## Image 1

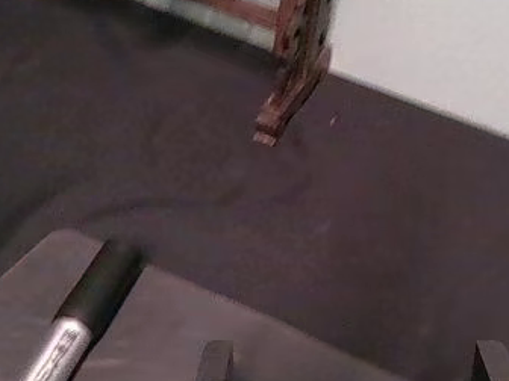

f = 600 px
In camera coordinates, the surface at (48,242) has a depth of 11.9 inches.
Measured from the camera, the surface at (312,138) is 14.8 inches away.
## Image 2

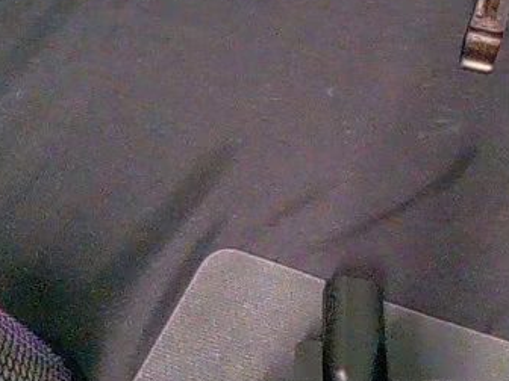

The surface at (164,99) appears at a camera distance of 10.2 inches.
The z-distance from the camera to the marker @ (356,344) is 6.0 inches.
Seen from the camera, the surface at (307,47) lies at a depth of 10.4 inches.
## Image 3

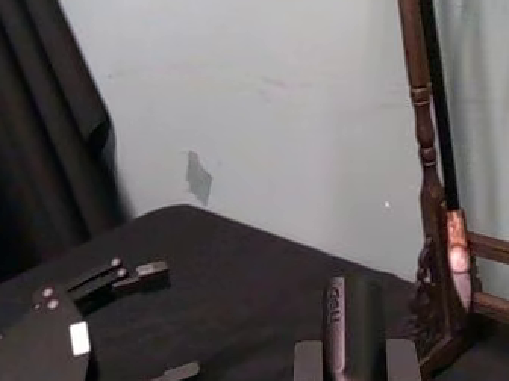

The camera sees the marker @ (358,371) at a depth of 5.8 inches.
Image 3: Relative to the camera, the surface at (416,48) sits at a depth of 12.9 inches.
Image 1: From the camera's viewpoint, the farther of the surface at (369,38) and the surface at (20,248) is the surface at (369,38).
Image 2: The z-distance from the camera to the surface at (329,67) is 10.1 inches.
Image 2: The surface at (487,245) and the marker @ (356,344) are 2.9 inches apart.
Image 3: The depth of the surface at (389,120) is 18.7 inches.
